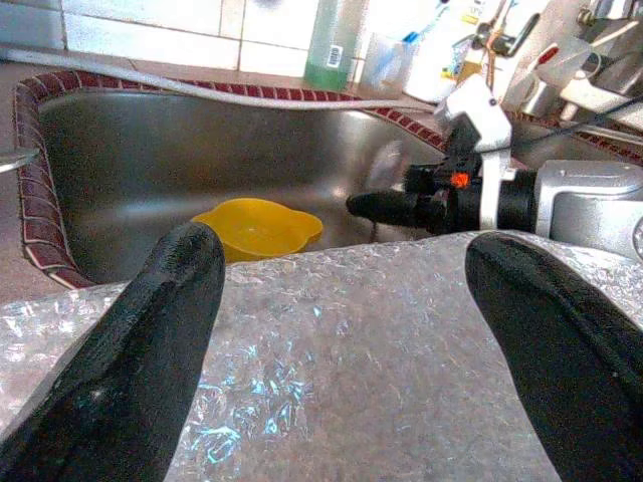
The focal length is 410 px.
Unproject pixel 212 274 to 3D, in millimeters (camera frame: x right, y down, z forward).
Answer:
(-25, 7, 90)

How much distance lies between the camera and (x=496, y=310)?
0.297ft

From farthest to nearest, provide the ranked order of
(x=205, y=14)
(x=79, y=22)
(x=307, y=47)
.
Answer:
1. (x=307, y=47)
2. (x=205, y=14)
3. (x=79, y=22)

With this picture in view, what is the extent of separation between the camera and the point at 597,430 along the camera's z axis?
0.063m

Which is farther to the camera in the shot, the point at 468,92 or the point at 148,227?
the point at 148,227

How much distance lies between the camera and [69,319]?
109 mm

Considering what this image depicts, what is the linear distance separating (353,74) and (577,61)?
0.404m

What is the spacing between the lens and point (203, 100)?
1.387ft

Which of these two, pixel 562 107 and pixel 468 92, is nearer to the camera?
pixel 468 92

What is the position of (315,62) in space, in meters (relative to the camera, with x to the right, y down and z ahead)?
(-0.011, -0.238, 0.527)

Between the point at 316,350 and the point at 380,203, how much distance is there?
214 mm

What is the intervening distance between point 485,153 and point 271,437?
241 millimetres

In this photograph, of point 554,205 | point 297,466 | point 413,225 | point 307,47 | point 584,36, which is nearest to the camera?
point 297,466

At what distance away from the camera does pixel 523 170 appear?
28.4cm

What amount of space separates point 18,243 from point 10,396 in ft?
0.384

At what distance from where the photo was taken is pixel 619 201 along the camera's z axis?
23.9cm

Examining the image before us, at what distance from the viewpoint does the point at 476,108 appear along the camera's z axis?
278 millimetres

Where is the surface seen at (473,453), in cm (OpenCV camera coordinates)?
(4.7, 6.6, 12.4)

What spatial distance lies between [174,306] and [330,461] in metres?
0.071

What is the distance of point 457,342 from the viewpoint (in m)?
0.158

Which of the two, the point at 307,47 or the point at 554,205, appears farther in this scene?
the point at 307,47

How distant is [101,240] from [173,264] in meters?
0.352

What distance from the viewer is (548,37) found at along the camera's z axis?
67.1cm
